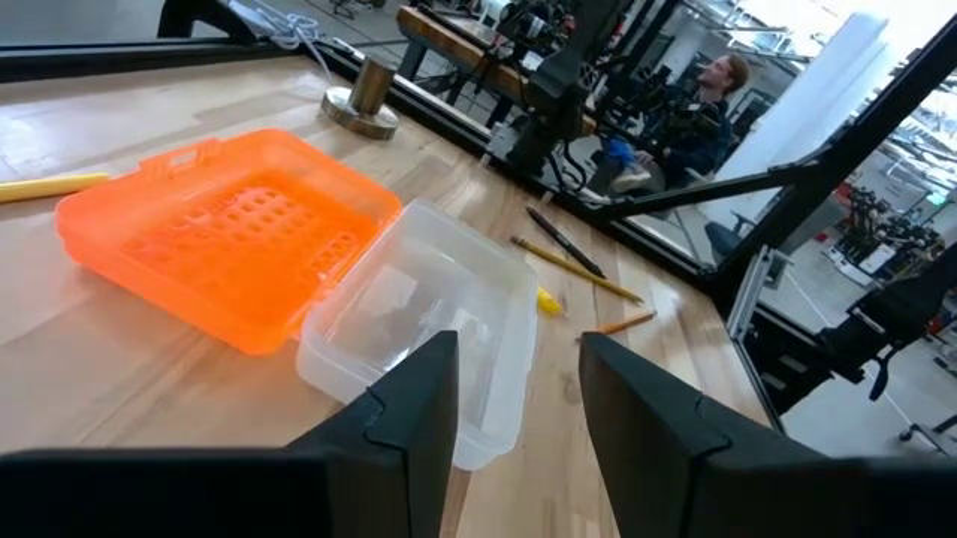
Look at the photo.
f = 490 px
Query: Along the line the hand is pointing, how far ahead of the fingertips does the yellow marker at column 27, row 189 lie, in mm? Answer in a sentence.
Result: In the gripper's forward direction, the gap from the tips to the yellow marker at column 27, row 189 measures 182 mm.
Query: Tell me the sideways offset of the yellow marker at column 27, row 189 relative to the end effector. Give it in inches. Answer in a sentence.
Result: The left-right offset of the yellow marker at column 27, row 189 with respect to the end effector is 11 in left.
